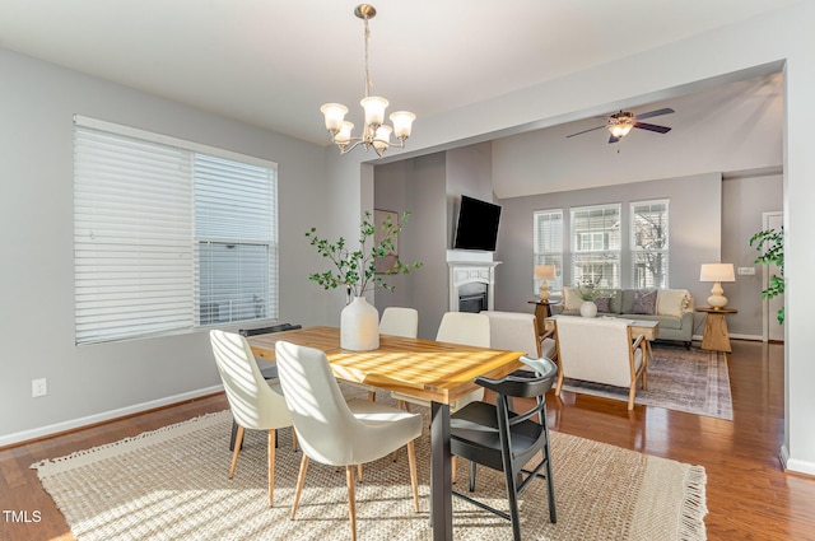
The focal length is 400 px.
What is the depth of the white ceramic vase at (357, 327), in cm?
238.6
